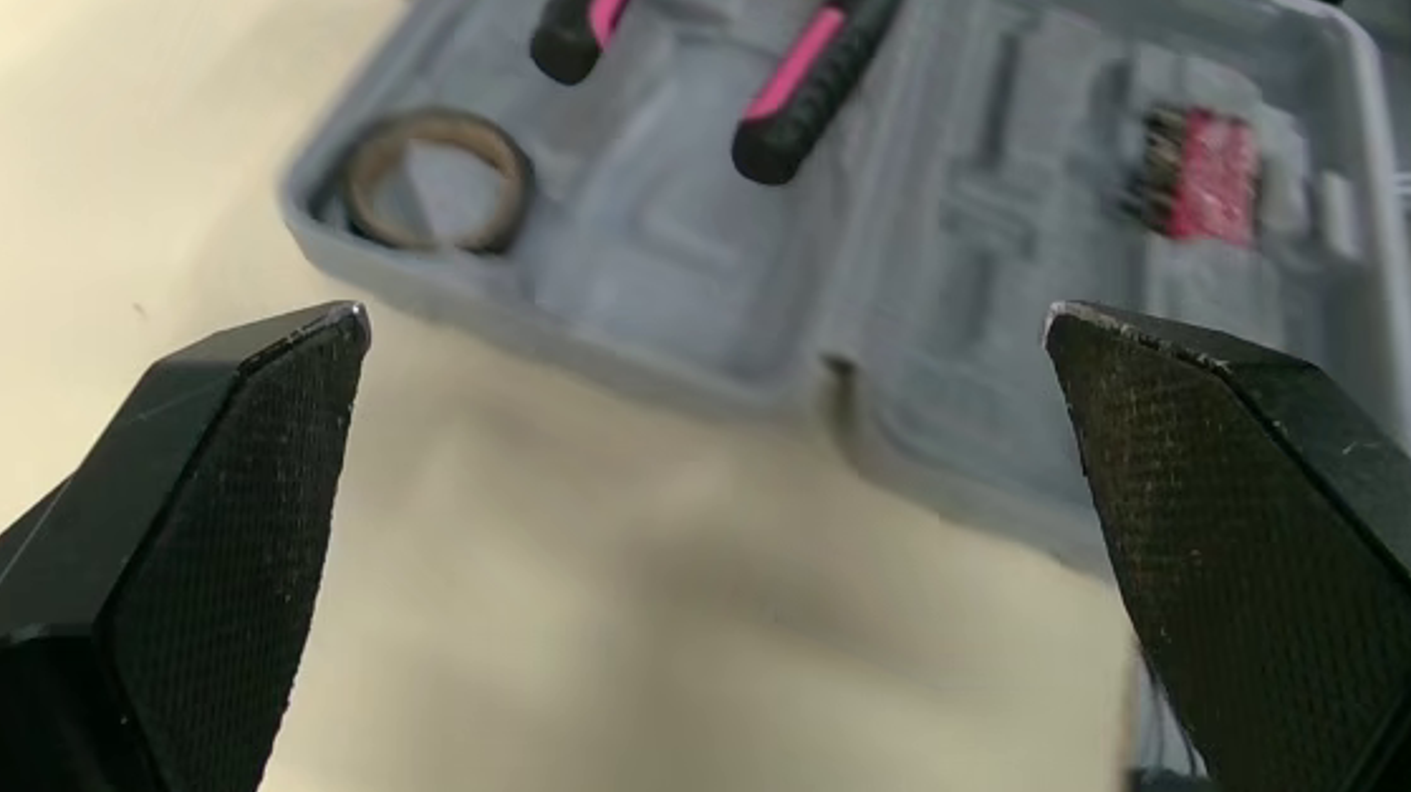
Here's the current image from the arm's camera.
Prompt: To grasp the tape roll @ x=377, y=152, what opening width is needed? Tell me briefly.
Response: About 42 mm across.

Prompt: From this vantage point, how far off is the tool case @ x=894, y=278? Answer in a sentence.
Response: I'd estimate 214 mm.

Prompt: Work out how far the tape roll @ x=377, y=152 is from the camera's viewpoint. Tell me briefly.
Response: Approximately 223 mm.

